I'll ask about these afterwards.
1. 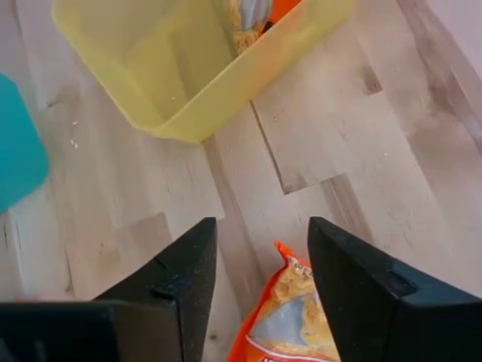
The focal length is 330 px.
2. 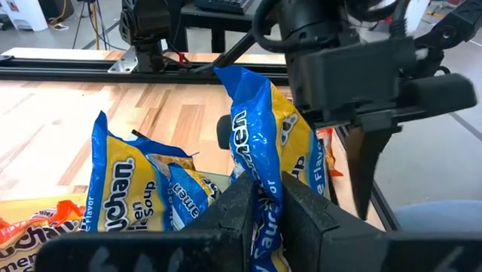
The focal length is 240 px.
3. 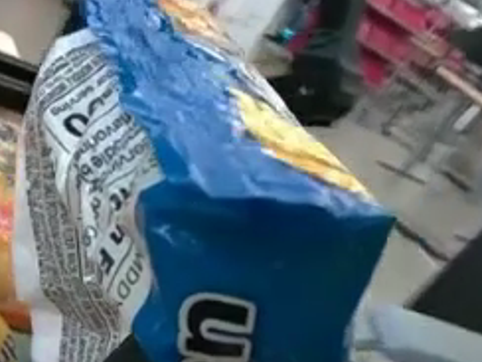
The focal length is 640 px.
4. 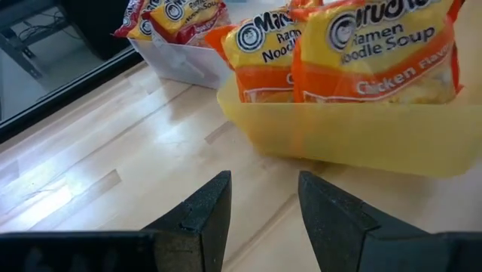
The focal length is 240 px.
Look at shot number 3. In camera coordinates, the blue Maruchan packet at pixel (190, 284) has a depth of 6.4 cm.
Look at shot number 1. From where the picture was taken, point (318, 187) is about 22.0 cm away.
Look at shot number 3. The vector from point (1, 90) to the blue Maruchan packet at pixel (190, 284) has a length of 49.1 cm.
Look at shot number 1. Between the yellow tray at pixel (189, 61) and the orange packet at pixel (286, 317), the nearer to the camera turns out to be the orange packet.
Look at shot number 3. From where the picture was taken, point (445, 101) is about 460.1 cm away.
